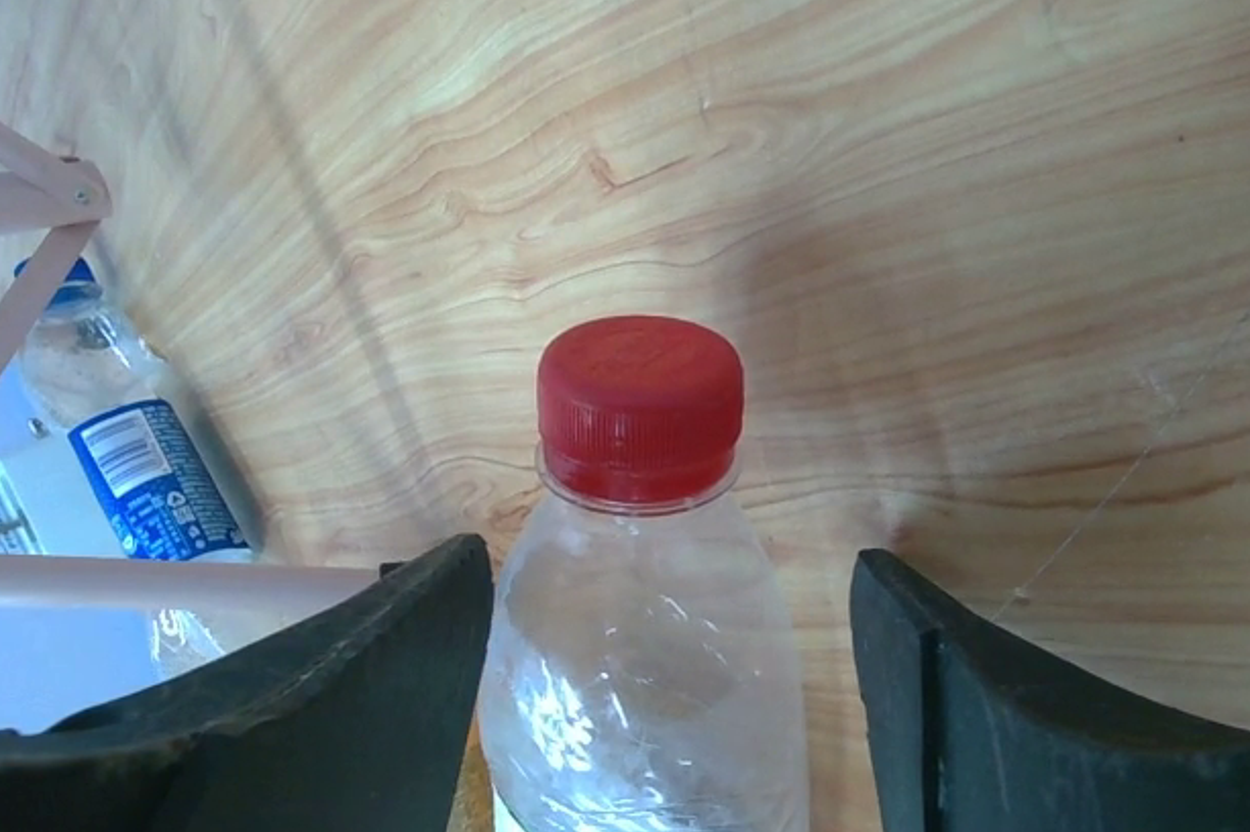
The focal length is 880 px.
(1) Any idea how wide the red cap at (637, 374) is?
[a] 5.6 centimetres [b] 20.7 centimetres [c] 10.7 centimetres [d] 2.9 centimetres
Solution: [d]
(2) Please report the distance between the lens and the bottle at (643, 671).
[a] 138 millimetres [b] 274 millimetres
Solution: [a]
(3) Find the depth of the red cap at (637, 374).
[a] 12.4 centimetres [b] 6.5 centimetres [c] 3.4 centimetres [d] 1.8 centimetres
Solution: [a]
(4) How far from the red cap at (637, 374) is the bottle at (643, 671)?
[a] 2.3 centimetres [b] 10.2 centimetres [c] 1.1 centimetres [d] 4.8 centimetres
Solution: [d]
